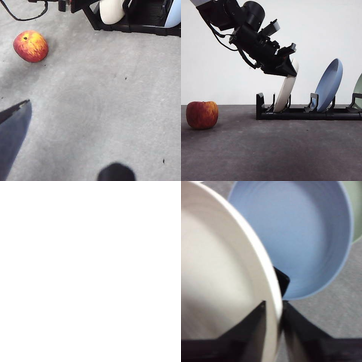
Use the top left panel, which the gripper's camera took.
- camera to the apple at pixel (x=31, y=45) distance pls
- Its depth is about 50.8cm.
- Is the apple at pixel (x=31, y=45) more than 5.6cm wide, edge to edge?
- yep
